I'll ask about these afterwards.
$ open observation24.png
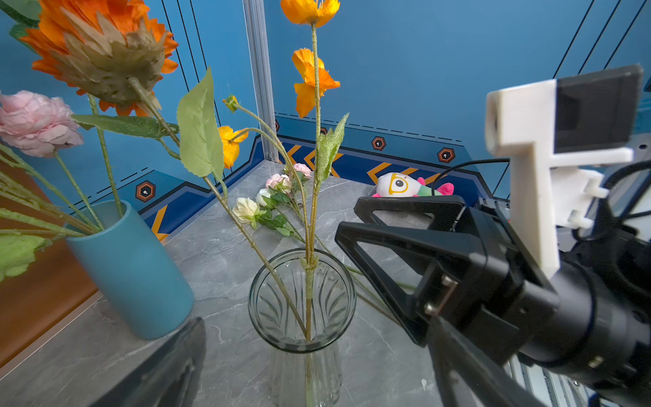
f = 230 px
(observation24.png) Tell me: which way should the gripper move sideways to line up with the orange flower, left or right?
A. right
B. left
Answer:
B.
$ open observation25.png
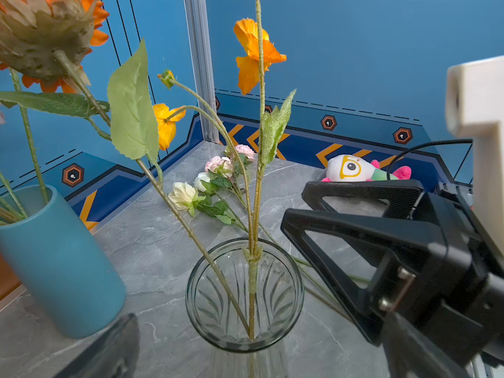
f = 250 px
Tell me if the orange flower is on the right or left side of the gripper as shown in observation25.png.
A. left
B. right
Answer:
A.
